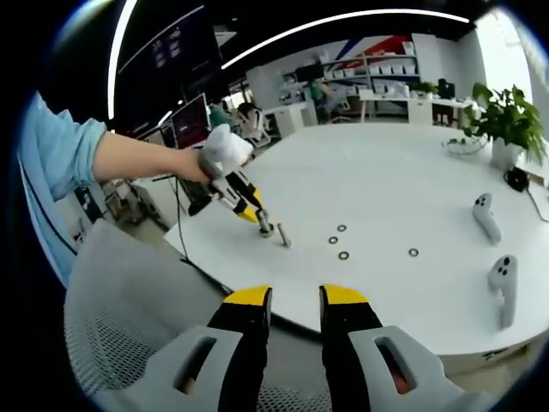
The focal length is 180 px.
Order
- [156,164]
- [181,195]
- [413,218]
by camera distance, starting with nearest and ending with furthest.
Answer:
[156,164] → [413,218] → [181,195]

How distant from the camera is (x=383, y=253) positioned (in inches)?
11.51

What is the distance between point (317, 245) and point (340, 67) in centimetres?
560.0

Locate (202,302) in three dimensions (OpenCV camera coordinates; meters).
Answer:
(-0.169, 0.190, 0.295)

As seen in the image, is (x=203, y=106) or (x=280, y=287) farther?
(x=203, y=106)

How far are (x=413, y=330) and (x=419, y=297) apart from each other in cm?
5.6

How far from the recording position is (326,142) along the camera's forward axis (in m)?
0.88

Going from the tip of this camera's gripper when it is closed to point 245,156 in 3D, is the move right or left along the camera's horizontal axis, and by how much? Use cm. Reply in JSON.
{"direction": "left", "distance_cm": 8.1}

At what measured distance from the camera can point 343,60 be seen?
3.73 meters

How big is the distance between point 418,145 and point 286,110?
3.17 meters

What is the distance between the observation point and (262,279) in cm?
32.5

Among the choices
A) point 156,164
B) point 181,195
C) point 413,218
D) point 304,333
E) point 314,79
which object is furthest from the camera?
point 314,79

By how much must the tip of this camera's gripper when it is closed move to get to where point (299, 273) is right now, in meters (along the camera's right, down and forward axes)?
(0.011, 0.067, 0.189)

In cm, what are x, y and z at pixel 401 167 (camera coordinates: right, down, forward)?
(37.1, -12.7, 50.3)

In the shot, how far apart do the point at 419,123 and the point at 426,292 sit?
9.297ft

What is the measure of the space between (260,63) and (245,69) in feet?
1.92

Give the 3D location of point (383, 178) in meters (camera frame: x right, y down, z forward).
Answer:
(0.283, -0.081, 0.479)

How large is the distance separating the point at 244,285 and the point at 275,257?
0.09m

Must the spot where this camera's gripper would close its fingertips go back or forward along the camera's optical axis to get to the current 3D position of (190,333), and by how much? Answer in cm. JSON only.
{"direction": "back", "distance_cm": 7.4}

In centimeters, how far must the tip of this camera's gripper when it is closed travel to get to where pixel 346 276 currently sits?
18.9

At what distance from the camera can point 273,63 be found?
15.344 feet

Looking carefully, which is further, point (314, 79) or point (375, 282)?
point (314, 79)

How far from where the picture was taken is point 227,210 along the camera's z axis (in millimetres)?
577

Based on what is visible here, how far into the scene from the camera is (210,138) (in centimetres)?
24.9

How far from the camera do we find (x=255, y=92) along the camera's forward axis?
549.5 centimetres

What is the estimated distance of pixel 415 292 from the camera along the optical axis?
0.21m

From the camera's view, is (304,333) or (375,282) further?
(375,282)
